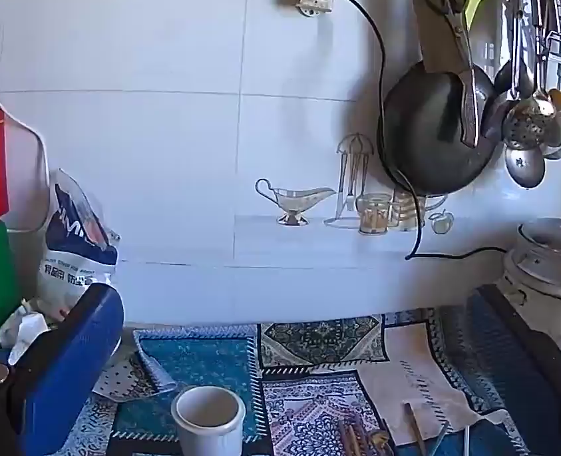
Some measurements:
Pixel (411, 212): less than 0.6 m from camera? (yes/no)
no
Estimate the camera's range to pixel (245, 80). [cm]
61.3 cm
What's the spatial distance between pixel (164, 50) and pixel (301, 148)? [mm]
274 mm
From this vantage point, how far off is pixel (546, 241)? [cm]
59.8 cm
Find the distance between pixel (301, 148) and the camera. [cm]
65.8 cm
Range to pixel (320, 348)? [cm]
76.3 cm
